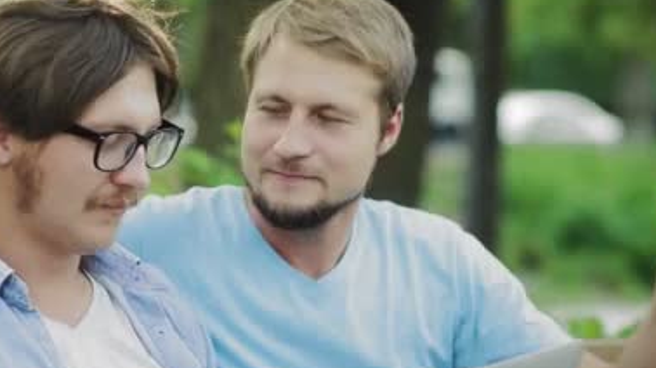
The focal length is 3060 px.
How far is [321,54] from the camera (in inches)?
210

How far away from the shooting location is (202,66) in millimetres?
12885

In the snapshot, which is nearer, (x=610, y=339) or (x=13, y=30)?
(x=13, y=30)

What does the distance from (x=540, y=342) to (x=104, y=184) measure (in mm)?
1171

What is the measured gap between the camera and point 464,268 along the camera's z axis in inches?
220

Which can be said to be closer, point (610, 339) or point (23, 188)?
point (23, 188)

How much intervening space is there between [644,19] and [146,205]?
23891mm

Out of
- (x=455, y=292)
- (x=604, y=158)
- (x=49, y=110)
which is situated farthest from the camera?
(x=604, y=158)

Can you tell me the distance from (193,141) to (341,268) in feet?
20.9

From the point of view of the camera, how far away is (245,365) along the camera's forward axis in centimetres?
535

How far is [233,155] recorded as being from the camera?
831cm

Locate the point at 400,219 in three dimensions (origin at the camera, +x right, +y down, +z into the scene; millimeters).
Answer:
(135, 66, 5713)

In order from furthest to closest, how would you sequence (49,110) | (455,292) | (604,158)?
(604,158) > (455,292) > (49,110)

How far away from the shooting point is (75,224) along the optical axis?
470cm

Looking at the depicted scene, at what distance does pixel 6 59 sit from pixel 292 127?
78 centimetres

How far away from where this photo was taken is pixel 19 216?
4.72m

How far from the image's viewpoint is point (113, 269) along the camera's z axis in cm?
512

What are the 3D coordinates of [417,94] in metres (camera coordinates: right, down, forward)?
(0.39, -0.39, 13.35)

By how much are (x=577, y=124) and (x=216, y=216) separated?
5421 cm

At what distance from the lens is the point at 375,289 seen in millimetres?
5520

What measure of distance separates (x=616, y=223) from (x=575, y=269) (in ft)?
2.11

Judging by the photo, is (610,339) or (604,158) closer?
(610,339)

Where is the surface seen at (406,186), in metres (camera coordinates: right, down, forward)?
(0.34, 0.01, 13.21)
